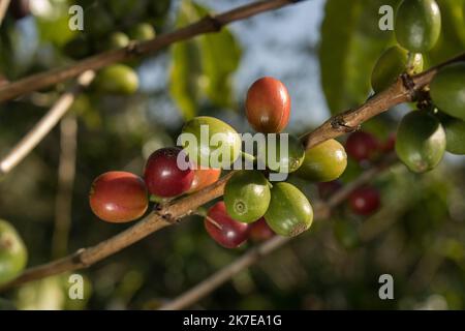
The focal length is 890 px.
Distance of the cluster of coffee cherry @ (241, 188) from camera < 12 centimeters? Nope
depth from camera for pixel (126, 52) Depth: 32 centimeters.
Report the depth value at the coffee cherry @ (421, 141). The depth is 21 centimeters.
Find the depth of the red coffee cherry @ (118, 197). 24 centimeters, roughly.
What depth does the camera see pixel (184, 176) at? 23 centimeters or so.
Kindly provide the distance between the red coffee cherry @ (118, 197) and the cluster of coffee cherry @ (241, 188). They're about 4 centimeters apart.
What's the distance from my viewpoint to pixel (159, 220)? Roughly 24 centimeters from the viewpoint.
